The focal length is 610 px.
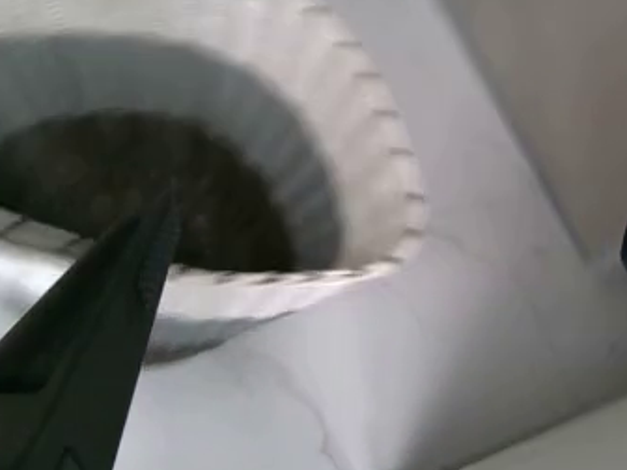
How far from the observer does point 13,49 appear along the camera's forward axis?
0.665m

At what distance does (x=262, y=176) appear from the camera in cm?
80.9

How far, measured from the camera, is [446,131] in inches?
45.90

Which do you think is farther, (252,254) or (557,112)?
(557,112)

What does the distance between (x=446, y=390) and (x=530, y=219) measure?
15.42 inches

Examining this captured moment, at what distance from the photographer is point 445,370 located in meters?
0.972

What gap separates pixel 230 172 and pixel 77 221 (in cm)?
21.3

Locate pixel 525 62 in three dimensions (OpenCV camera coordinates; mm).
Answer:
(415, -339, 1148)

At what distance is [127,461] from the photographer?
79.6cm

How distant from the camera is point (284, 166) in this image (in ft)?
2.531

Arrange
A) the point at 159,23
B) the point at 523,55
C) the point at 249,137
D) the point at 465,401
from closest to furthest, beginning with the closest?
the point at 159,23 < the point at 249,137 < the point at 465,401 < the point at 523,55

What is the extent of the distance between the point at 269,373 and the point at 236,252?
193 millimetres

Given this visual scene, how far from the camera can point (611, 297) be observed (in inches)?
44.31

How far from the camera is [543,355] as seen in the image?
103.5 cm

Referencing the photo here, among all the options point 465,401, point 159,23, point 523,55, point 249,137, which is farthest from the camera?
point 523,55

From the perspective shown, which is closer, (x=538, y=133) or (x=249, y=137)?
(x=249, y=137)

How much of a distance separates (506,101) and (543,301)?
0.416 meters

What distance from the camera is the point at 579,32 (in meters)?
1.038

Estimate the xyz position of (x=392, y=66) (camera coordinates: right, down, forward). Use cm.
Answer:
(15.9, -34.0, 119.8)

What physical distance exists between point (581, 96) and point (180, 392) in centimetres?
84.7

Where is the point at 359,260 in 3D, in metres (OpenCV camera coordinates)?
(0.047, 0.026, 0.623)

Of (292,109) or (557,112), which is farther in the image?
(557,112)

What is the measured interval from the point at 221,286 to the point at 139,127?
1.359 ft
